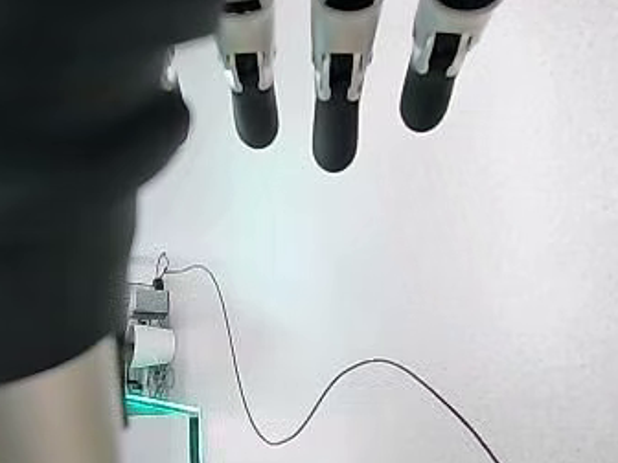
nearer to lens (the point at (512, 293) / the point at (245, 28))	The point at (245, 28)
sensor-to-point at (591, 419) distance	78 cm
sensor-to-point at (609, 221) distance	81 cm
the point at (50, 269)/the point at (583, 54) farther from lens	The point at (583, 54)
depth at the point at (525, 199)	93 cm
